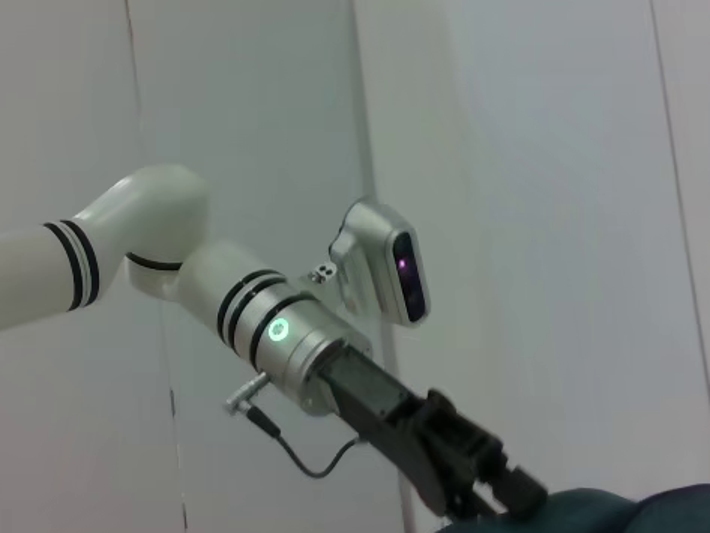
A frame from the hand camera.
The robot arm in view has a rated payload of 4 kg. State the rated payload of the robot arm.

The robot arm's rated payload is 4 kg.

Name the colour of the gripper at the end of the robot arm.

Black

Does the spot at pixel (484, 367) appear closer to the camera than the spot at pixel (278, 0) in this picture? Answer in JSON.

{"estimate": true}

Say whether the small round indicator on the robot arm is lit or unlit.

Lit

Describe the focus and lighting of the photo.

The photo is slightly soft, with dull, fairly even lighting.

